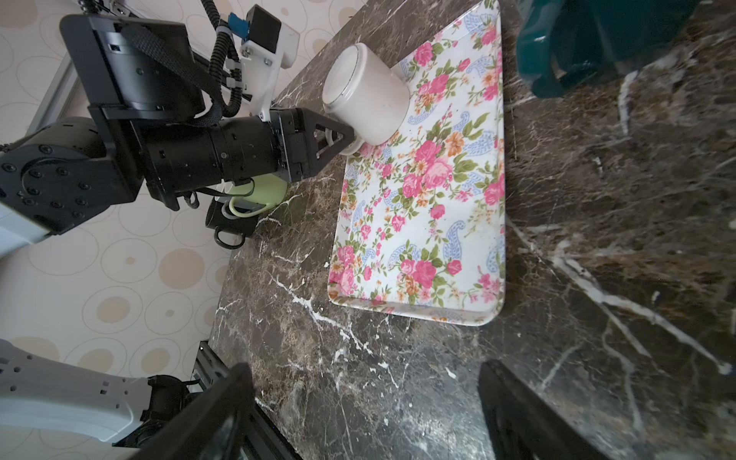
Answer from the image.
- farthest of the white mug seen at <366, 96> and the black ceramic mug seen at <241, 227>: the black ceramic mug
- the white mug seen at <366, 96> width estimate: 104mm
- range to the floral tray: 257mm
